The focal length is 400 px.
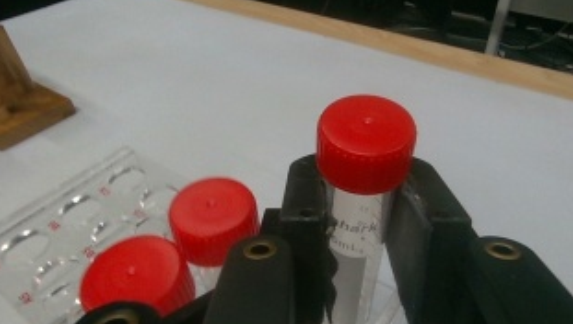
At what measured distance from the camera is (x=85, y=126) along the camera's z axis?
36.0 centimetres

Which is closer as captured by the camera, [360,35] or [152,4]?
[360,35]

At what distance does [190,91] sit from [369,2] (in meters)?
1.636

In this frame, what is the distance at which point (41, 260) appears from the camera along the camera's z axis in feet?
0.528

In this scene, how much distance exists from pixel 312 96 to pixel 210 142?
106 millimetres

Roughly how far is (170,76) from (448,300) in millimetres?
393

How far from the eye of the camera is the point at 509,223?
24.3cm

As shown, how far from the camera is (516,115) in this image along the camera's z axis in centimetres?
33.2

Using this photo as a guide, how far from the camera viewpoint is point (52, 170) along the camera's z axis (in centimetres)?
31.6

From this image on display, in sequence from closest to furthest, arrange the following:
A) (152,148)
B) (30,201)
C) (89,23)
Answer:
(30,201) → (152,148) → (89,23)

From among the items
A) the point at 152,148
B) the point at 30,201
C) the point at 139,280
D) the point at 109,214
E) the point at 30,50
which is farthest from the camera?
the point at 30,50

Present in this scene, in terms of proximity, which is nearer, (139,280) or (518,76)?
(139,280)

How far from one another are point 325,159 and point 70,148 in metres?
0.320

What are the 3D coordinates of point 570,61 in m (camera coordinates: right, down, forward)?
(1.208, -0.429, 1.609)

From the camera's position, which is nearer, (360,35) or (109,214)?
(109,214)

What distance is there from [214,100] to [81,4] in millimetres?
361

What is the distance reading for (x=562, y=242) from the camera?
229mm

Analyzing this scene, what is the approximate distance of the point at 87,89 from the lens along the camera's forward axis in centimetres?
40.9

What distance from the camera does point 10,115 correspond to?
35.1cm

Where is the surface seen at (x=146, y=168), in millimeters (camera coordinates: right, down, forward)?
(-67, 3, 200)

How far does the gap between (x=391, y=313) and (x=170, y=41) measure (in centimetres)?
44.9

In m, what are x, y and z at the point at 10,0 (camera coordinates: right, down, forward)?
(-0.720, -0.422, 1.108)

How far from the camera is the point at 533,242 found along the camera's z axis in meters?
0.231
